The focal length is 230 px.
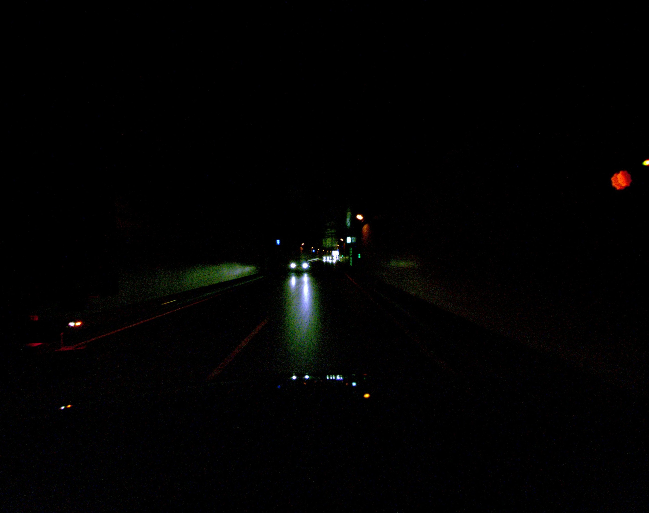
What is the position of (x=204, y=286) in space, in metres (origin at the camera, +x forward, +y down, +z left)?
(11.24, 1.33, 5.97)

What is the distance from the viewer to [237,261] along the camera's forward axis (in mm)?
15353

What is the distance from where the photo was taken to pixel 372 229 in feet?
45.1

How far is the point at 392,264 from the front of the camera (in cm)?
960

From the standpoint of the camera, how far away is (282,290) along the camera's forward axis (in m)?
11.5

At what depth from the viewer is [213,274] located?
12100mm

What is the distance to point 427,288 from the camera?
6165 millimetres

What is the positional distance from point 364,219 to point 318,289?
23.3 ft

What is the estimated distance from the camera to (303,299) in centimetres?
901

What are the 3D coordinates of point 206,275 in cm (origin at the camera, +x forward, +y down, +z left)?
(1138, 81, 596)

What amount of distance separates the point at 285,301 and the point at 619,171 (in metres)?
8.15

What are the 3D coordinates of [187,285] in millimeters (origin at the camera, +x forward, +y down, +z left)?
(9871, 1156, 6009)

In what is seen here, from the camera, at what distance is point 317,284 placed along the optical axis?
1370 centimetres

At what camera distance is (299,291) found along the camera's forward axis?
36.3 ft
